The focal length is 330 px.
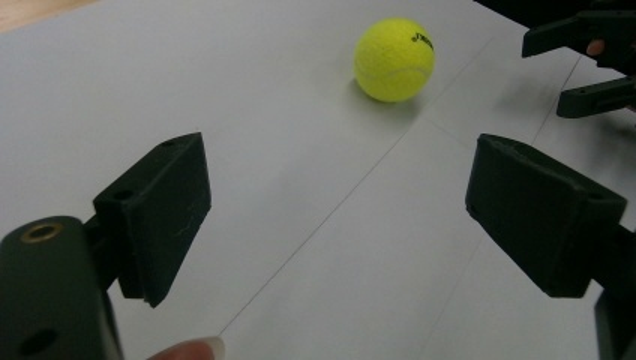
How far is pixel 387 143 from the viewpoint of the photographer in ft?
0.878

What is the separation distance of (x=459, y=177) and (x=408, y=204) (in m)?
0.056

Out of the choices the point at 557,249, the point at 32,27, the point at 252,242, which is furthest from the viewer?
the point at 32,27

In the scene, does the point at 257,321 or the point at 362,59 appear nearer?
the point at 257,321

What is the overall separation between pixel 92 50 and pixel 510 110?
0.385 metres

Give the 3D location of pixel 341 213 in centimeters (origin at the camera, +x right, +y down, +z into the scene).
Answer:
(1.6, 2.3, 22.4)

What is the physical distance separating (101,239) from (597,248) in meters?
0.104

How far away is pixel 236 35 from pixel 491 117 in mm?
256

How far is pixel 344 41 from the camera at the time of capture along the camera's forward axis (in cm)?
33.4

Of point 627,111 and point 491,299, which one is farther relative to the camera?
point 627,111

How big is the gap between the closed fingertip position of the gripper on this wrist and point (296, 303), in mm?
111

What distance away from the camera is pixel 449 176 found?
260mm

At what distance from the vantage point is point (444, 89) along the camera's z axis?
32.0 cm

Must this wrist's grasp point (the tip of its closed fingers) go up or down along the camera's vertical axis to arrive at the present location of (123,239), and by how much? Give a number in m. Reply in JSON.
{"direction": "down", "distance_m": 0.017}

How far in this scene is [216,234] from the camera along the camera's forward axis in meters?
0.202

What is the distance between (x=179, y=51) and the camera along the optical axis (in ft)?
0.938

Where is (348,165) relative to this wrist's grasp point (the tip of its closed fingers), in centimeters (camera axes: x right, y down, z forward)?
(1.9, -0.6, 14.0)

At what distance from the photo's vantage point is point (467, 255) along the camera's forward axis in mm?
224

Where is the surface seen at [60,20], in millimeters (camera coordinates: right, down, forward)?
(-227, -141, 286)

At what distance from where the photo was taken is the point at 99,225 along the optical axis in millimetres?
68

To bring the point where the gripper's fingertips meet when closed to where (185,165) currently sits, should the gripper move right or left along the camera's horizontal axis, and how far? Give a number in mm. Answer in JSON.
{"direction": "left", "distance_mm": 40}

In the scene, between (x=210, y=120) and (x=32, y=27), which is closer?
(x=210, y=120)

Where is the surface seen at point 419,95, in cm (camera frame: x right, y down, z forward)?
(9.6, -8.0, 30.7)

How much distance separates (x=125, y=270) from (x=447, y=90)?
12.57 inches

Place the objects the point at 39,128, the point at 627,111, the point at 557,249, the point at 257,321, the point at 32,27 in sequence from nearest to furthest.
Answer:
the point at 557,249 < the point at 257,321 < the point at 39,128 < the point at 32,27 < the point at 627,111

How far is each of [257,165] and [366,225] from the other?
8.8cm

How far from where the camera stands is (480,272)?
21.9 cm
